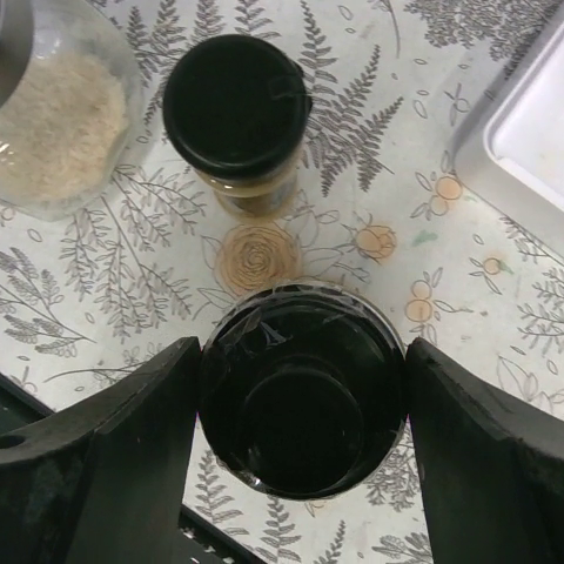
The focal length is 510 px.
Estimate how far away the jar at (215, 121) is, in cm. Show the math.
True span ≈ 3.8 cm
Opposite edges: (164, 112), (302, 138)
Span in pixels = √((302 − 164)² + (138 − 112)²) = 140 px
Distance from the camera = focal length × true span ÷ span in pixels = 510 × 3.8 ÷ 140 = 13.8 cm
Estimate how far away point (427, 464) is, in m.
0.122
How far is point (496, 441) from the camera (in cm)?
7.8
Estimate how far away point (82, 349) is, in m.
0.239
